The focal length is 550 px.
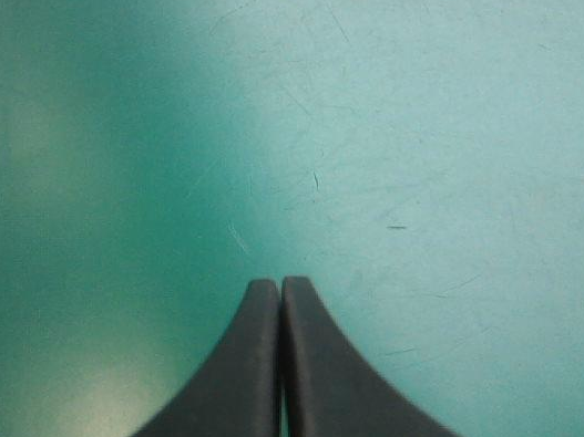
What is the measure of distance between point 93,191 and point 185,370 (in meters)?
0.117

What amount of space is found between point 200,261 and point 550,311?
0.183 m

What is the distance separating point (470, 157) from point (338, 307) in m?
0.110

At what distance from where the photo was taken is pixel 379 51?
325 mm

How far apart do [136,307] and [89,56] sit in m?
0.164

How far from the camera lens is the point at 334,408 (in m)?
0.072

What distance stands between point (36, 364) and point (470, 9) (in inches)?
12.64

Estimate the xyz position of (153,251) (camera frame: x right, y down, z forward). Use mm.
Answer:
(-79, 19, 312)

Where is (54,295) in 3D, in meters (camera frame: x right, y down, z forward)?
(-0.134, 0.044, 0.312)

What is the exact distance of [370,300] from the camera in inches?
11.59

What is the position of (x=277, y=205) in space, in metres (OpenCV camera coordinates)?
(-0.008, -0.008, 0.311)

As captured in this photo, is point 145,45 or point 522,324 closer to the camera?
point 522,324

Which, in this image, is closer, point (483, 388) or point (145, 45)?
point (483, 388)

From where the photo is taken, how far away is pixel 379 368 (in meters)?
0.287

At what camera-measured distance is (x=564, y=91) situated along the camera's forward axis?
30.8 centimetres

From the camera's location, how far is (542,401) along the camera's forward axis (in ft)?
0.908

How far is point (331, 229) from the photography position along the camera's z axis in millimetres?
304

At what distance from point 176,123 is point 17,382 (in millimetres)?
168

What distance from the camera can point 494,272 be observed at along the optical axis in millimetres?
291

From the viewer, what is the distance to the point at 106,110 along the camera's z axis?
0.335 m
